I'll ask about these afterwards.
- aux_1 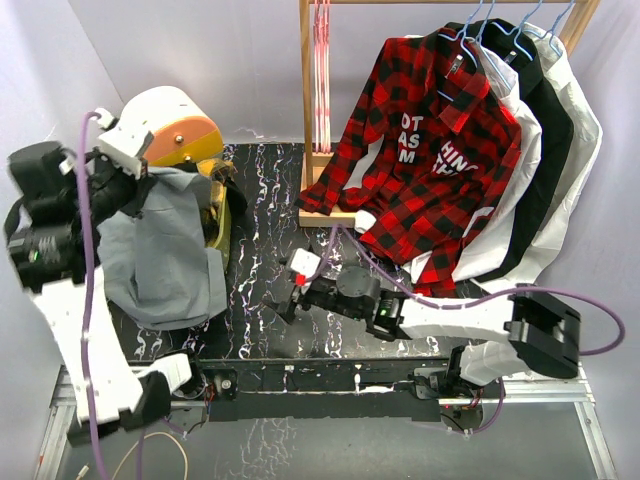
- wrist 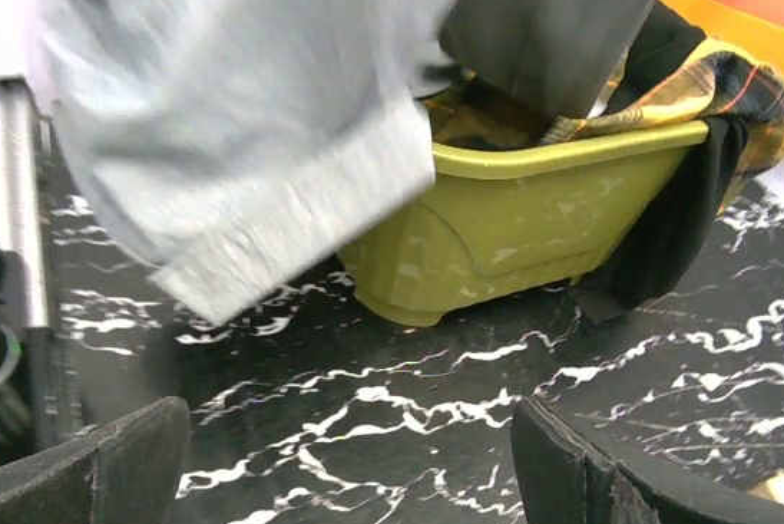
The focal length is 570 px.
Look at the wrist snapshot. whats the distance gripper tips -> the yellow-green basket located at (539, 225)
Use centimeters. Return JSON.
{"result_cm": 24.3}
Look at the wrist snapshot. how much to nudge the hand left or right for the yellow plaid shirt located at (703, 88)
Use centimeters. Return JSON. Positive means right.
{"right_cm": 19.7}
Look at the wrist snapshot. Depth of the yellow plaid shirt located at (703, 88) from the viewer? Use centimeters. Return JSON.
{"result_cm": 31.9}
